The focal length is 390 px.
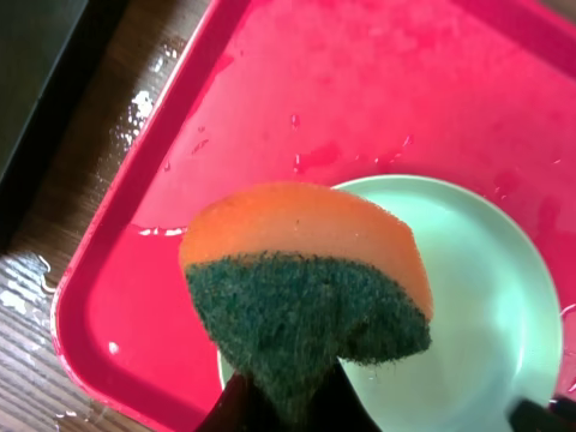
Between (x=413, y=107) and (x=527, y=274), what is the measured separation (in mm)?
116

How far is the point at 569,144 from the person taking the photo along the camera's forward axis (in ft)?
0.723

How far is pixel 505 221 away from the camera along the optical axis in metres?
0.216

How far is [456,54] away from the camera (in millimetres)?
216

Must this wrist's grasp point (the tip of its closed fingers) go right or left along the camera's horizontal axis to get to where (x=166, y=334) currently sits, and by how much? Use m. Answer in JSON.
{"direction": "left", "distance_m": 0.070}

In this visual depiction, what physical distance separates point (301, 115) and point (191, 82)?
0.203 feet

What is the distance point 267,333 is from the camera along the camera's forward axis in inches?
2.75

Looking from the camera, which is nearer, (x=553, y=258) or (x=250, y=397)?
(x=250, y=397)

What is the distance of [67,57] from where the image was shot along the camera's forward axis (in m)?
0.180

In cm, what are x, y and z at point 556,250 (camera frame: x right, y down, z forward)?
(15.7, 2.0, 22.5)

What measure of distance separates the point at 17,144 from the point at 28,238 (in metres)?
0.069

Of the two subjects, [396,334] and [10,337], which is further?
[10,337]

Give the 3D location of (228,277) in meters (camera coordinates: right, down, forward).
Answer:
(-0.011, 0.011, 0.073)

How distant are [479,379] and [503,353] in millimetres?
21

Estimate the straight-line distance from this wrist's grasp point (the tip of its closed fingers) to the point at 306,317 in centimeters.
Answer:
3.1

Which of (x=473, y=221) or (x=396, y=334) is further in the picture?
(x=473, y=221)

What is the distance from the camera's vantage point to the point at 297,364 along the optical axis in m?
0.068

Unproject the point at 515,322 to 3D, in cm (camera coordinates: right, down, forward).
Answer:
(13.5, 6.3, 22.7)

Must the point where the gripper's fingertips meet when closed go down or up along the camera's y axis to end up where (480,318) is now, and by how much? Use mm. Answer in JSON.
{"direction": "down", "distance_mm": 26}

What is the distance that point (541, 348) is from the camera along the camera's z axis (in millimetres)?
225

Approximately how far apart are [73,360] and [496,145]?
264 millimetres

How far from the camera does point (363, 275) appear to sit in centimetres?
7.2

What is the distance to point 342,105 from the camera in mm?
217

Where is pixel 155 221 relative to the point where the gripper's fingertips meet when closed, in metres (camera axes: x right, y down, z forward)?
(-0.074, -0.031, 0.124)

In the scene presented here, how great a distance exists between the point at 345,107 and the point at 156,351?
0.576ft
